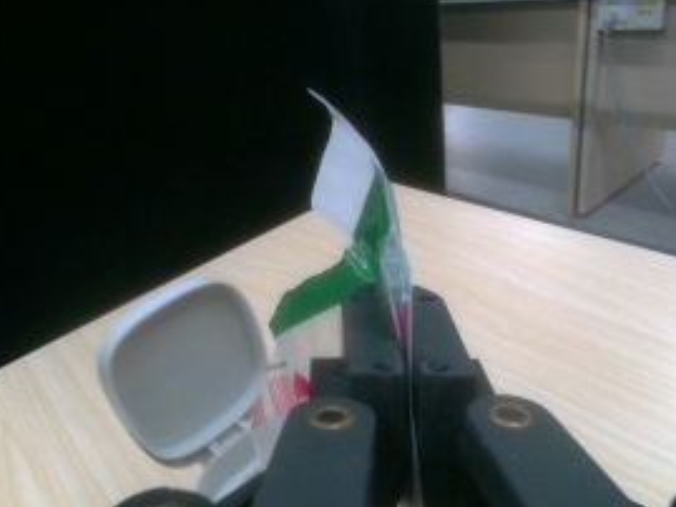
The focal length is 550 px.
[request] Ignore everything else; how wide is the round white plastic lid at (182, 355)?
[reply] 72 millimetres.
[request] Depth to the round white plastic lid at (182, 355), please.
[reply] 244 millimetres.
